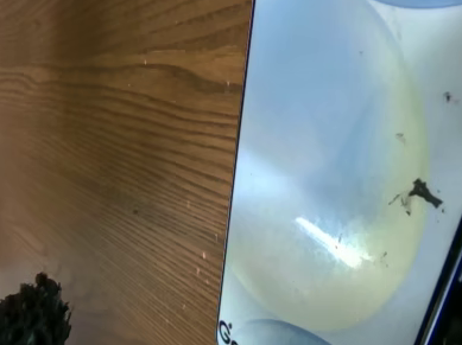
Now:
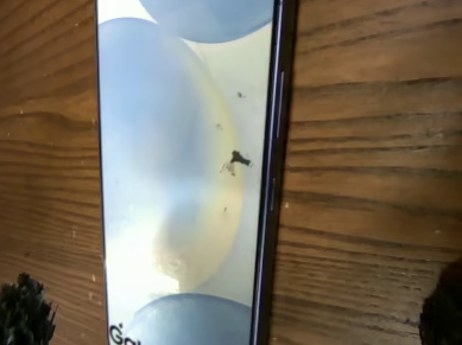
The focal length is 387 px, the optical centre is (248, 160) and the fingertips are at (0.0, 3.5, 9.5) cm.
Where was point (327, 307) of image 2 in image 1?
out of view
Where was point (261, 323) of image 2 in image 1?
out of view
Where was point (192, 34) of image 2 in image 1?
out of view
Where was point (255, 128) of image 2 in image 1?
out of view
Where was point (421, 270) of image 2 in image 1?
out of view
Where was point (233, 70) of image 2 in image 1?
[445, 56]
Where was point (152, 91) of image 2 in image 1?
[316, 70]
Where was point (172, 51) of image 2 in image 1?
[352, 17]
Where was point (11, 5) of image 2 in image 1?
out of view
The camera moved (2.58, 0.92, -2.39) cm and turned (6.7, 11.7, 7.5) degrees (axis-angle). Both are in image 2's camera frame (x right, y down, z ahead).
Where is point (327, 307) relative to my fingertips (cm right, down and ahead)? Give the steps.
Same point in image 1: out of view, so can't triangulate
Depth ≈ 11.6 cm
Right of the camera = (x - centre x) × depth / focal length = (327 - 248) × 11.6 / 387 = 2.4 cm
Down from the camera = (y - centre y) × depth / focal length = (307 - 160) × 11.6 / 387 = 4.4 cm
From the fingertips = (right, down, depth) - fingertips = (2.4, 4.4, 11.6) - (0.0, 3.5, 9.5) = (2.4, 0.9, 2.1) cm
Between the fingers? no
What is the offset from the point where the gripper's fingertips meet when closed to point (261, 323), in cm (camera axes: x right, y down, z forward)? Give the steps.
Same point in image 1: out of view, so can't triangulate
Depth ≈ 12.3 cm
Right of the camera = (x - centre x) × depth / focal length = (261 - 248) × 12.3 / 387 = 0.4 cm
Down from the camera = (y - centre y) × depth / focal length = (323 - 160) × 12.3 / 387 = 5.2 cm
From the fingertips = (right, down, depth) - fingertips = (0.4, 5.2, 12.3) - (0.0, 3.5, 9.5) = (0.4, 1.7, 2.8) cm
Between the fingers? no
